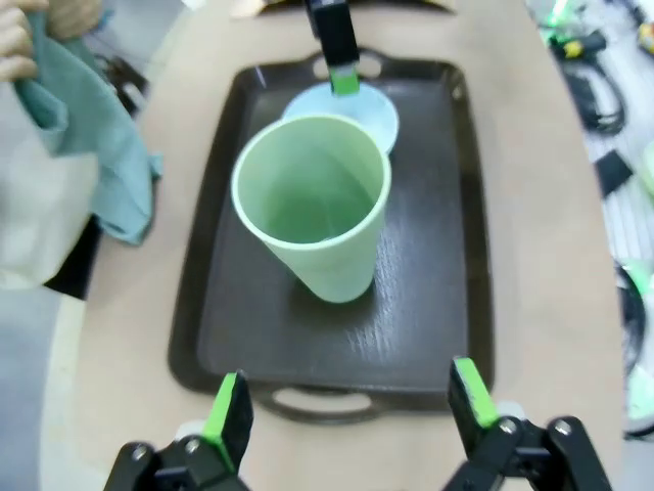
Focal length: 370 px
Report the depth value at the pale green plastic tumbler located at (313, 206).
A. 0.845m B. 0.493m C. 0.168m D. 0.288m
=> D
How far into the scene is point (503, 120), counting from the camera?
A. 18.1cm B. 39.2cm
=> B
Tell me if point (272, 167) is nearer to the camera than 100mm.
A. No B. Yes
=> A
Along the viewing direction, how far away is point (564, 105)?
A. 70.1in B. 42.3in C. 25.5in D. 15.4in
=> D
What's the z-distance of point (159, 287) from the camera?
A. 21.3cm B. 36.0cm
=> B
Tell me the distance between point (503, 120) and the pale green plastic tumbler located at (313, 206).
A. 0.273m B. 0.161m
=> A
